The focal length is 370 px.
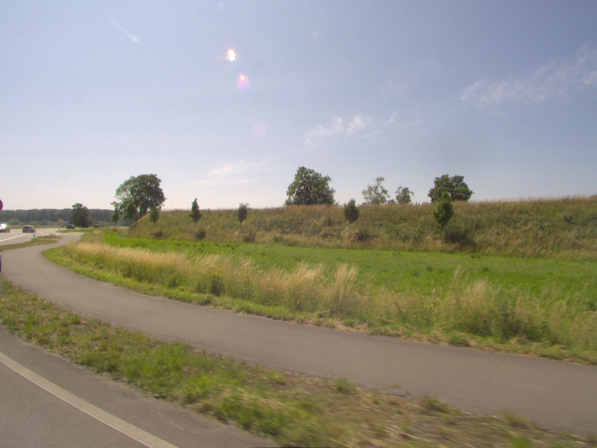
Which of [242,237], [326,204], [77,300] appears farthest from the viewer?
[326,204]

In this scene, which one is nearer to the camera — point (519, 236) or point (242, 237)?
point (519, 236)

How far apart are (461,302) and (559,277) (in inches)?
686

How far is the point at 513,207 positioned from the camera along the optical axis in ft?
144

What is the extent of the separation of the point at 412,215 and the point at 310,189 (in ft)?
86.2

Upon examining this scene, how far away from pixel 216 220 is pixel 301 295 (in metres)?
57.3

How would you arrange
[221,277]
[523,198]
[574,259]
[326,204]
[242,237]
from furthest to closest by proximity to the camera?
[326,204] > [242,237] > [523,198] > [574,259] > [221,277]

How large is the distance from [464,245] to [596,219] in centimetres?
1304

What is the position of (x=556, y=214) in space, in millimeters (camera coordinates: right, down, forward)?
(28284, -1013, 40862)

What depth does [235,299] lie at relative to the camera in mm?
10120

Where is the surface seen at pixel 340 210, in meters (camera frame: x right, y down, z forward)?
(6.25, -1.94, 55.27)

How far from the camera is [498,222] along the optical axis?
42.6 meters

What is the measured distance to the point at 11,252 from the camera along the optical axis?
26.7 metres

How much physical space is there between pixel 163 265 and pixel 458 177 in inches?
2380

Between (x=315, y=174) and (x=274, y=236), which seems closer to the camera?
(x=274, y=236)

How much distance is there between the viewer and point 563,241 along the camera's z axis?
3730 cm

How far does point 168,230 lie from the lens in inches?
2597

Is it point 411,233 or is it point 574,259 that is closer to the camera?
point 574,259

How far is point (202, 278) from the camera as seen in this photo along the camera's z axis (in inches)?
464

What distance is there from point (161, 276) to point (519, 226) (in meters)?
40.0

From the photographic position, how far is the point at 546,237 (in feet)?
126

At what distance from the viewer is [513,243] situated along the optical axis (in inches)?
1525

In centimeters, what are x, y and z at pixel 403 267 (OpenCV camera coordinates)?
(718, 287, 2507)
